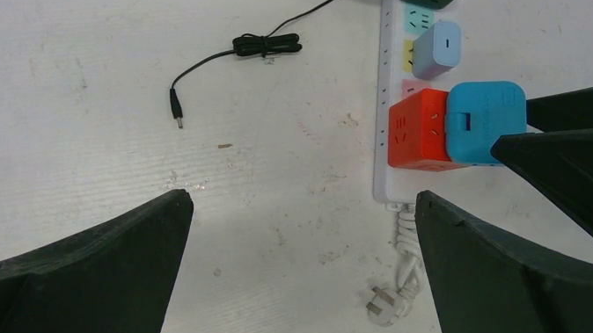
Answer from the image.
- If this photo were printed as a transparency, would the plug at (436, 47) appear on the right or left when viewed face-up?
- right
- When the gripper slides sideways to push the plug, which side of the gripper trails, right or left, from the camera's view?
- left
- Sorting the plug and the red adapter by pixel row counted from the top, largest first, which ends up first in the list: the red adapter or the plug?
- the red adapter
